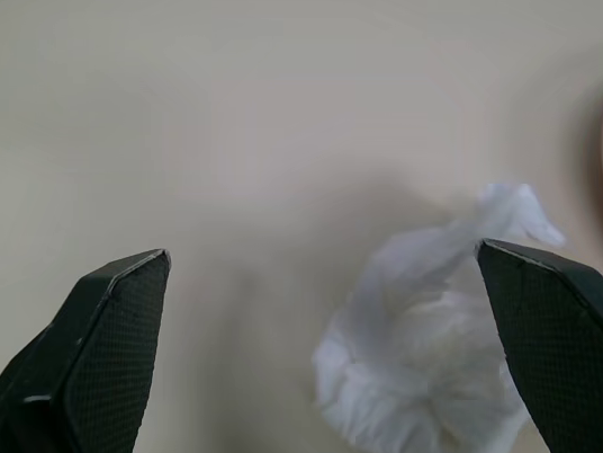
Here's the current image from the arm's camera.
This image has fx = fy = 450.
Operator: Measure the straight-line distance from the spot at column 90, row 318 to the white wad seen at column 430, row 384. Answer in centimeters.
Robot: 9.6 cm
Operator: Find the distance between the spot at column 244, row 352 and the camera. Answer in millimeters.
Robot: 132 mm
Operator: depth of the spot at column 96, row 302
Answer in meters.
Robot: 0.066 m
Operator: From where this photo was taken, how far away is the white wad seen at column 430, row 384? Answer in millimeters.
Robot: 125 mm
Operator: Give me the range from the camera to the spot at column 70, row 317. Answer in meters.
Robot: 0.063 m
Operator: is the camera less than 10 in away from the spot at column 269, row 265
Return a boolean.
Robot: True
